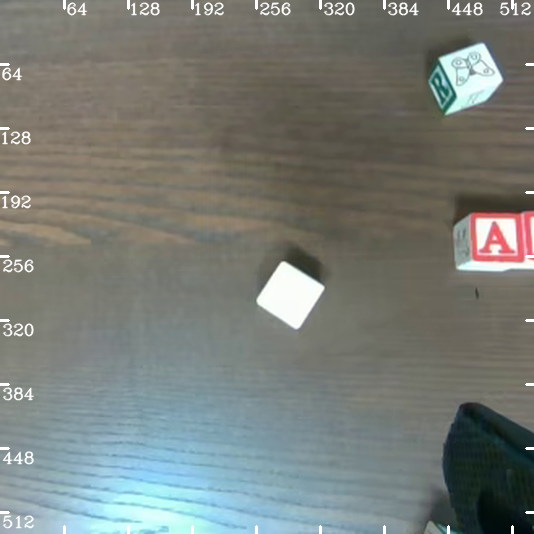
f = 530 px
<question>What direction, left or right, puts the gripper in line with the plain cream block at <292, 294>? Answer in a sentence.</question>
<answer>To bring the tool in line with the plain cream block at <292, 294>, nudge it right.</answer>
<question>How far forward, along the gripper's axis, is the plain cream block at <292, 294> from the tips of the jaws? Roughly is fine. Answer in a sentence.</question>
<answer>Looking down the gripper's axis, the fingertips are behind the plain cream block at <292, 294> by 201mm.</answer>
